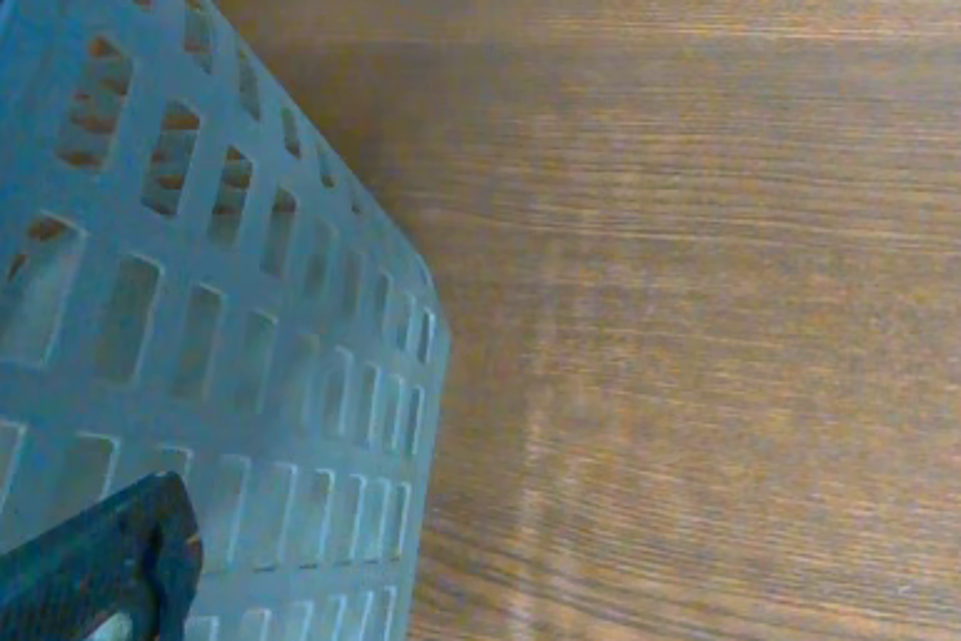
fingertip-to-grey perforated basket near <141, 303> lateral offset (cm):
left: 9.3
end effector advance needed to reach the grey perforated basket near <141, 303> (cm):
6.9
